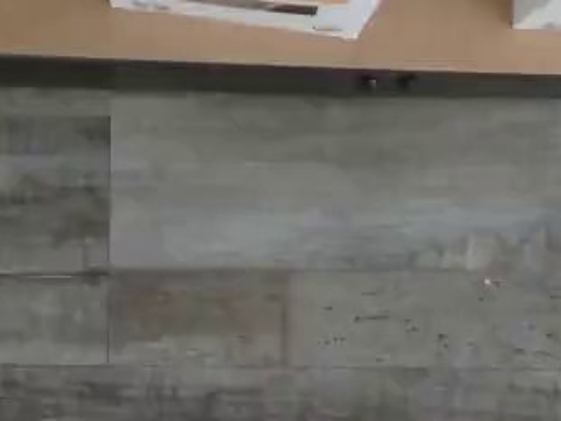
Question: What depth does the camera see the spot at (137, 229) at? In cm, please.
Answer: 59.2

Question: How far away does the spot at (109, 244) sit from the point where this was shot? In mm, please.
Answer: 590

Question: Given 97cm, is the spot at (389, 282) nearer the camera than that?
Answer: Yep

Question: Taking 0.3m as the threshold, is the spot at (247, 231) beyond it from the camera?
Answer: Yep

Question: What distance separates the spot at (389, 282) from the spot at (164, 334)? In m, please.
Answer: 0.126

